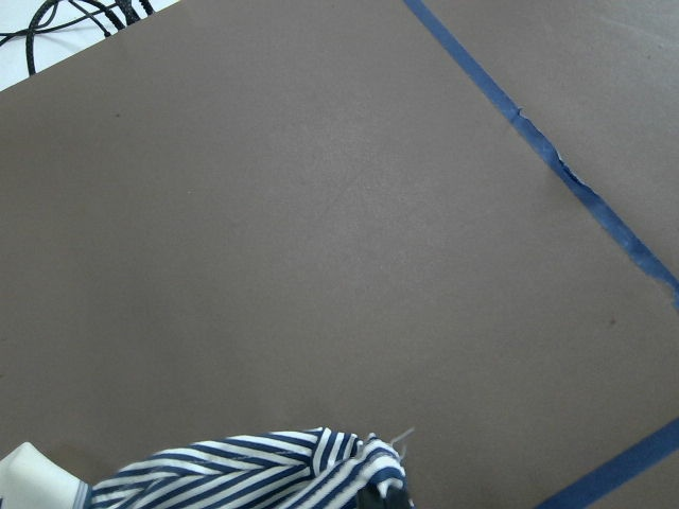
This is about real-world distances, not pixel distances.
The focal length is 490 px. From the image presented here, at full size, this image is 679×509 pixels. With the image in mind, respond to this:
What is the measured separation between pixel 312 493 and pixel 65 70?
34.4 cm

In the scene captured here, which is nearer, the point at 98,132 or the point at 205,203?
the point at 205,203

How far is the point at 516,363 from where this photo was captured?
0.233 metres

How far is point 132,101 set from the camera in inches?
13.32

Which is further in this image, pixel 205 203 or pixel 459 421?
pixel 205 203

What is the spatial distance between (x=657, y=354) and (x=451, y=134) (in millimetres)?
156

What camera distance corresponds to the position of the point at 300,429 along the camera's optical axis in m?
0.235

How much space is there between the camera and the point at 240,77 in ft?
1.091

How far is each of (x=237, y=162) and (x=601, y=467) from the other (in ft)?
0.816

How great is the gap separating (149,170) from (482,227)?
0.207 m

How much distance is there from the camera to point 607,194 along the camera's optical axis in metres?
0.261

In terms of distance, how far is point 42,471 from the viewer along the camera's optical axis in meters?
0.229

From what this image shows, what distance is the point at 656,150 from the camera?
0.875 feet

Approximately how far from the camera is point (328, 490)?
0.184m

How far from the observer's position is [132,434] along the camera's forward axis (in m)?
0.246

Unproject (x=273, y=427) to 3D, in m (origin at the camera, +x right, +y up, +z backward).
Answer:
(-0.033, -0.085, -0.237)

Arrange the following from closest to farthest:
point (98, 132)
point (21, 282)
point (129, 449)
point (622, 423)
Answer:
point (622, 423), point (129, 449), point (21, 282), point (98, 132)

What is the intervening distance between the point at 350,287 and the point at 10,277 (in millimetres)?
206

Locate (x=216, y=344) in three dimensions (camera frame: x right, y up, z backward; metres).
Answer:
(-0.065, -0.048, -0.258)

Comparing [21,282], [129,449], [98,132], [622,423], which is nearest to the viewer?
[622,423]

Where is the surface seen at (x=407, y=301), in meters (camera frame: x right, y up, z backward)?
(0.035, -0.025, -0.253)

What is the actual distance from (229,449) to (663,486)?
0.190 m

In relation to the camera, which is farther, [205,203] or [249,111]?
[249,111]
